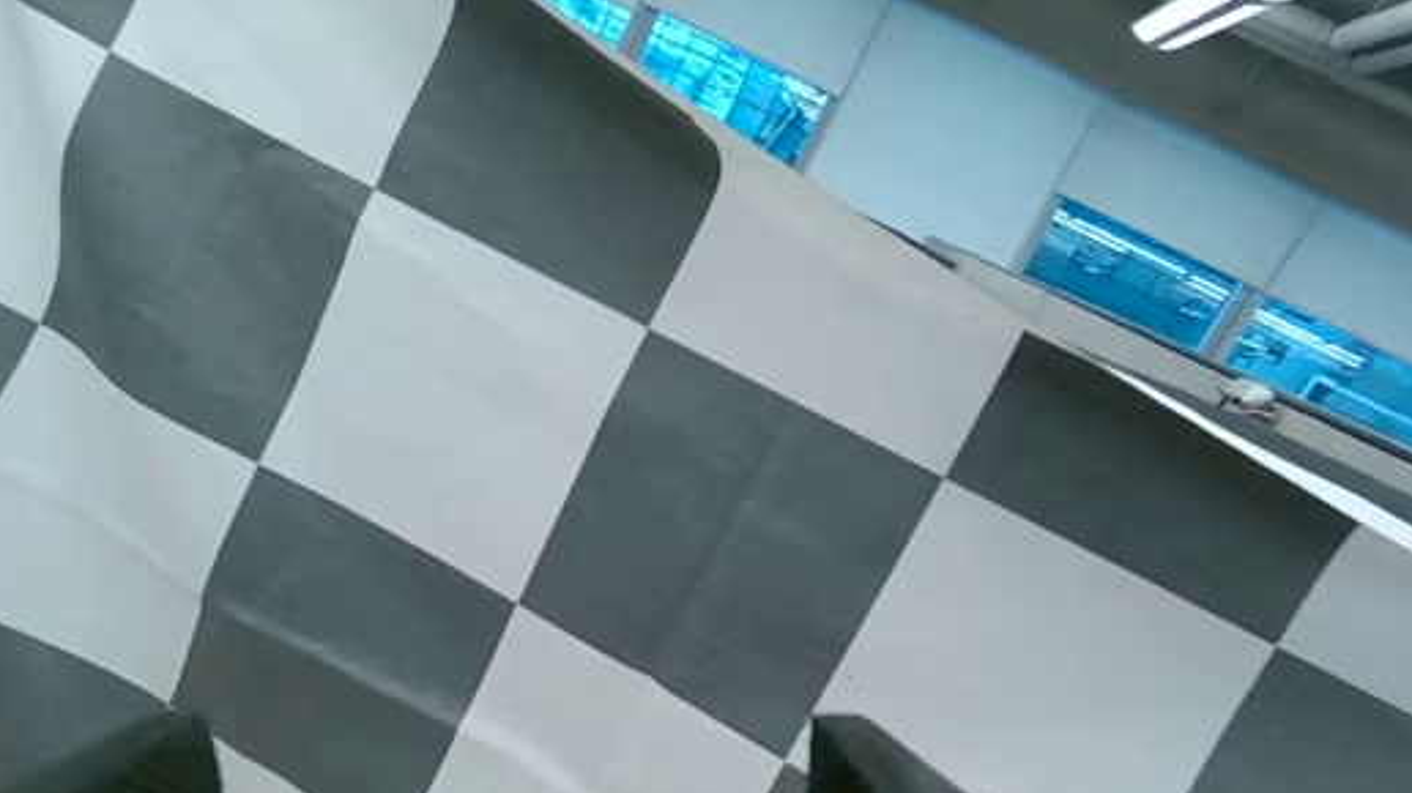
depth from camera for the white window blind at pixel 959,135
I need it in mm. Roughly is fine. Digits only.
5111
